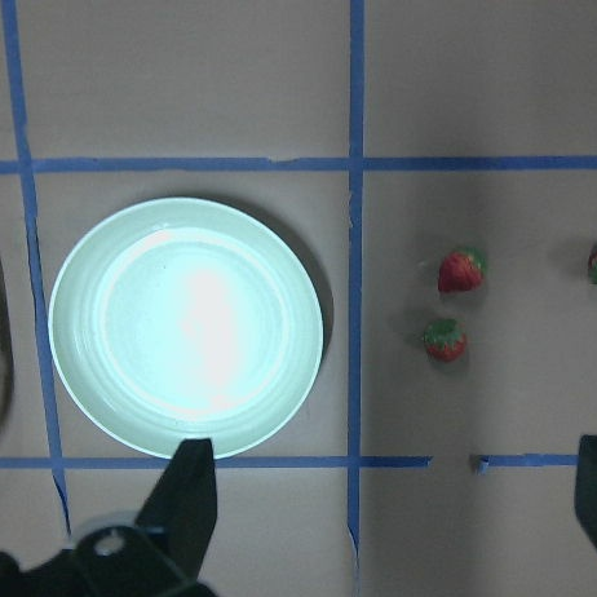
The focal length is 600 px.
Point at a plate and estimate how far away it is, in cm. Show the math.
Pixel: (184, 313)
Endpoints: (49, 327), (321, 327)
Size in the image = 321 - 49 = 272 px
Actual size ~ 19.7 cm
Distance from the camera = focal length * actual size / size in the image = 600 * 19.7 / 272 = 43.5 cm
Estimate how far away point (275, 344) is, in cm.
45.6
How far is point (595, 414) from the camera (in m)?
0.48
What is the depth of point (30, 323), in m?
0.46
